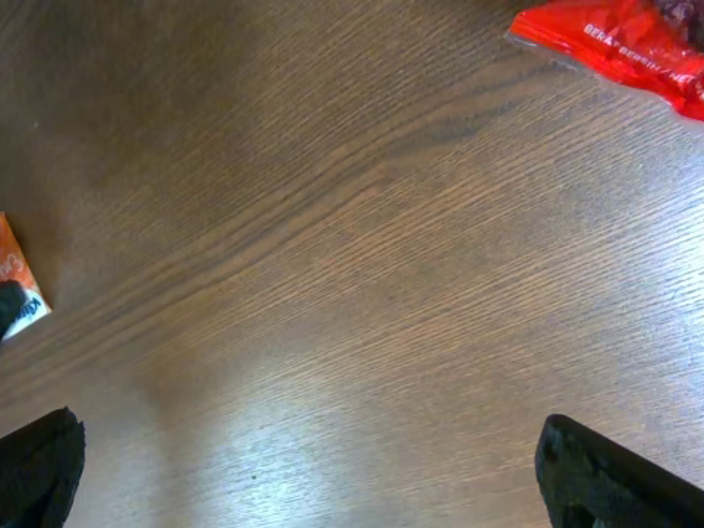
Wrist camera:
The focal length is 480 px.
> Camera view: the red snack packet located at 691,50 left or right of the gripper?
Measured against the claw, the red snack packet located at 691,50 lies right.
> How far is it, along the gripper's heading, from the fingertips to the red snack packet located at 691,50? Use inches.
The red snack packet located at 691,50 lies ahead of the gripper tips, along the gripper axis, by 2.9 inches.
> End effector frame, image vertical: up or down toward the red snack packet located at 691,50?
Per the wrist feed, pointing the jaws at the red snack packet located at 691,50 needs a move up.
